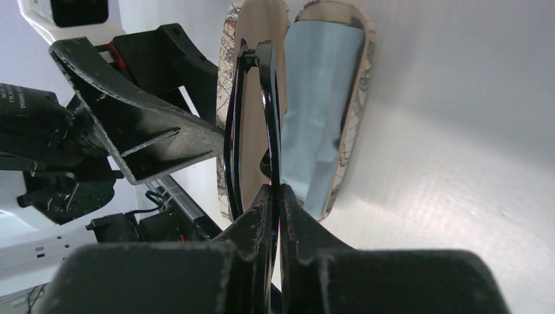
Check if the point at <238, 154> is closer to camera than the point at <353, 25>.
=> yes
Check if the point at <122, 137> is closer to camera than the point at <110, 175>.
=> yes
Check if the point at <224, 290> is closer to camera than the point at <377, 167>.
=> yes
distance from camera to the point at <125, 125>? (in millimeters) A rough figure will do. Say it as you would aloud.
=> one hundred ninety millimetres
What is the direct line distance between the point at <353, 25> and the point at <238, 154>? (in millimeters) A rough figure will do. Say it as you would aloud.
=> one hundred eighteen millimetres
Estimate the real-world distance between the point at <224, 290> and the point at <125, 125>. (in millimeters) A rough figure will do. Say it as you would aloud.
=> one hundred ninety-one millimetres
